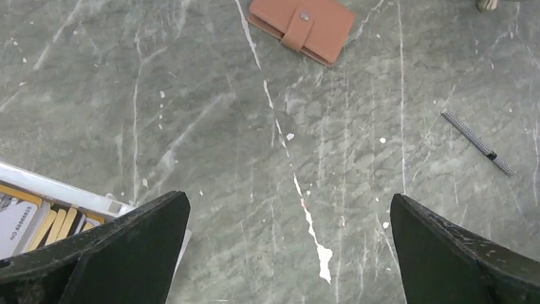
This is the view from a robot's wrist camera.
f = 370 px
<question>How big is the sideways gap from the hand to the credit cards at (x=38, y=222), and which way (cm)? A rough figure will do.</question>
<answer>20 centimeters left</answer>
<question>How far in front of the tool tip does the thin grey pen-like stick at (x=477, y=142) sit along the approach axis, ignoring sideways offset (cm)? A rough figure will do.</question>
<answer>approximately 24 centimeters</answer>
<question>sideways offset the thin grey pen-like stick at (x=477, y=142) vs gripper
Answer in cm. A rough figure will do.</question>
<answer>22 centimeters right</answer>
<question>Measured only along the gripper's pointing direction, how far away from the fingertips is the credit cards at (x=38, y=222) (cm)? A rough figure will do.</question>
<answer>approximately 5 centimeters</answer>
